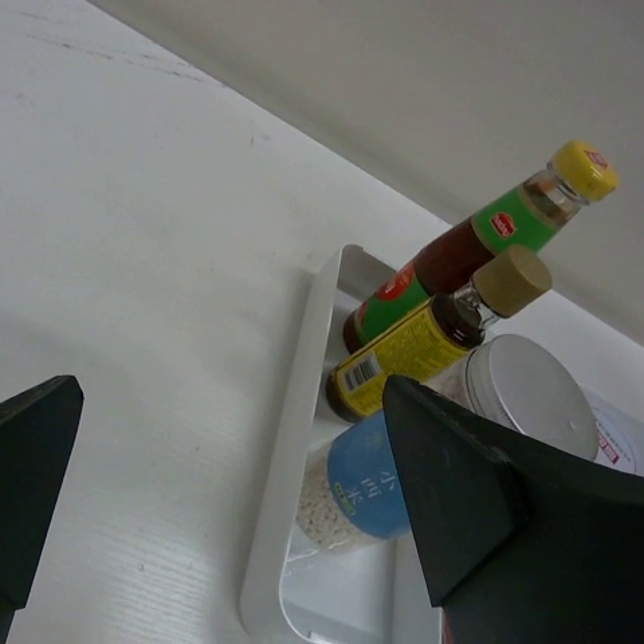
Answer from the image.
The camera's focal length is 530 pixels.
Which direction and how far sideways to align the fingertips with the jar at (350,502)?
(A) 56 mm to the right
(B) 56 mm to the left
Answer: A
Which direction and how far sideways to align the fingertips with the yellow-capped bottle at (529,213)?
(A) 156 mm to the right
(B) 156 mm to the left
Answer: A
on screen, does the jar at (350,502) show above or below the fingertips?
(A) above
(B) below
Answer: B
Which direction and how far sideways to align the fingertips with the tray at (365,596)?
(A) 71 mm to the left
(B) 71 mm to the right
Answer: B
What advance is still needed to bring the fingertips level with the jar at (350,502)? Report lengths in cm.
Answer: 1.5 cm.
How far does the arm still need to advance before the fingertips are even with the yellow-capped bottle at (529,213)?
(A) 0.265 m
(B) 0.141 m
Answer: B
